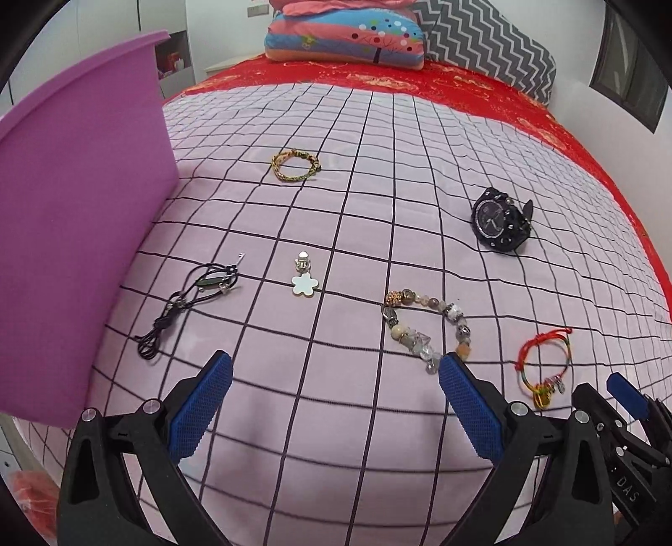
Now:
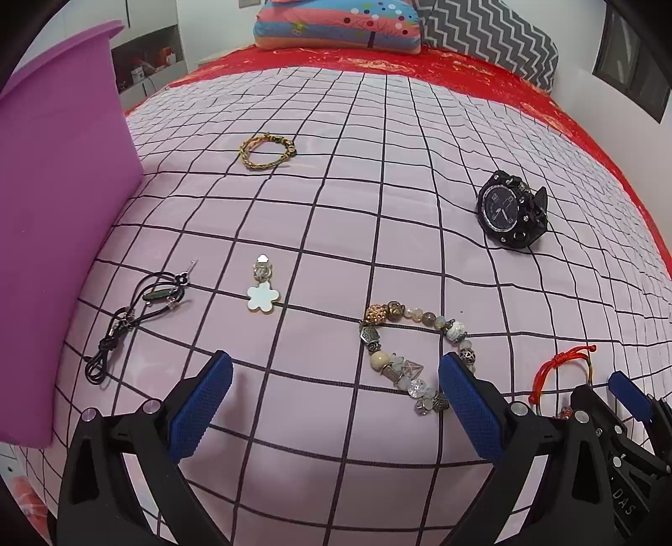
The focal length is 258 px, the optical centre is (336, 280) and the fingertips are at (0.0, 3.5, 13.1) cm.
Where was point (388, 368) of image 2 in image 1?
[405, 337]
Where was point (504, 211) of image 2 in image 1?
[493, 221]
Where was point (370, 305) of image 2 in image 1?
[389, 291]
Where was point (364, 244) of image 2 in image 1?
[382, 246]
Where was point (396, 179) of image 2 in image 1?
[406, 194]
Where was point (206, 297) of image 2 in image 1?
[254, 284]
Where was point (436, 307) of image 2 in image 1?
[439, 294]
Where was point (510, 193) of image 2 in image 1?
[498, 207]
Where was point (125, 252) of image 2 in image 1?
[171, 245]
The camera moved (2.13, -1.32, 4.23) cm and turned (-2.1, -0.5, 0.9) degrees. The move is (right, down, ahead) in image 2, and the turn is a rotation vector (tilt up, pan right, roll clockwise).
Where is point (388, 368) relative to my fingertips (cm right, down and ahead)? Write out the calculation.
Same point in image 1: (405, 337)
Lens distortion: small
With the camera's turn undone = (405, 337) rotated by (2.1, 0.5, -0.9) degrees = (408, 326)
Parallax in y = 326 - 368 = -42 px
Pixels from centre = 326 - 280 = 46 px
Depth = (focal length * move down - pixels from centre * move ahead) / parallax = (258 * (-1.32) - 46 * 4.23) / (-42) = (-340.56 - 194.58) / (-42) = -535.14 / (-42) = 12.7 cm
Right of the camera ≈ 2.8 cm
Down from the camera ≈ 4.6 cm
Offset = (right, down, depth) - fingertips = (2.8, 4.6, 12.7) - (0.0, 3.5, 13.1) = (2.8, 1.1, -0.4) cm
Between the fingers? maybe
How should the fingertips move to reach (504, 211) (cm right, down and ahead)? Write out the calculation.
Same point in image 1: (493, 221)
Lens distortion: too large to triangulate
Depth by eye ≈ 16.4 cm
Right of the camera ≈ 13.1 cm
Down from the camera ≈ -5.3 cm
Offset = (right, down, depth) - fingertips = (13.1, -5.3, 16.4) - (0.0, 3.5, 13.1) = (13.1, -8.8, 3.3) cm
Between the fingers? no
